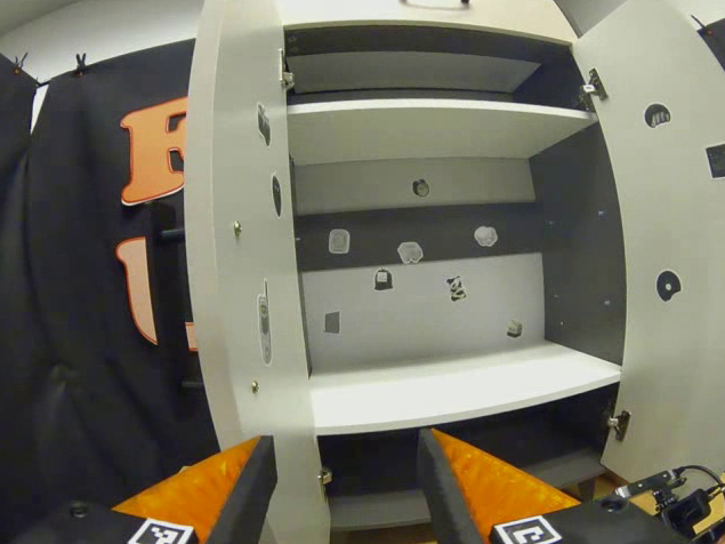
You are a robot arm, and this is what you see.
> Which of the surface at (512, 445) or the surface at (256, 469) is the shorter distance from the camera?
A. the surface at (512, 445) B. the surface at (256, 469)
B
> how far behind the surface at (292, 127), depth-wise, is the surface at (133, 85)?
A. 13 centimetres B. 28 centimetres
B
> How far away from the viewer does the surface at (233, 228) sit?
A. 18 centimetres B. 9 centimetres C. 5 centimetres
A
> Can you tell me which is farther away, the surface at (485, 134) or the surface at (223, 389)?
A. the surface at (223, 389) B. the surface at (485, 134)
B
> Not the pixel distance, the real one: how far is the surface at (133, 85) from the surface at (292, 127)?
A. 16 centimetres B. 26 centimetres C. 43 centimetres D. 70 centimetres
D
